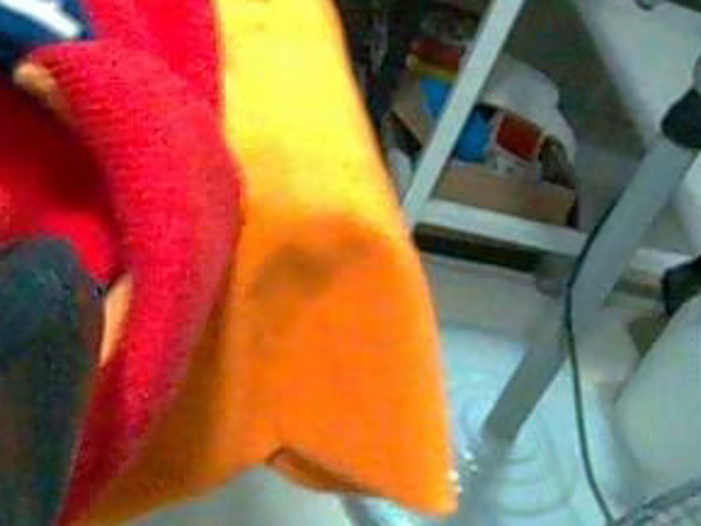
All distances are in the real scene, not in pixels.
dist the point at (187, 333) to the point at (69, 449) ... 4 cm
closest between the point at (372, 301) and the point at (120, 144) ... the point at (120, 144)
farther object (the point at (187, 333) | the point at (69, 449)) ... the point at (187, 333)
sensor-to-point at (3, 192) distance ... 14 cm
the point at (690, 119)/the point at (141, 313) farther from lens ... the point at (690, 119)
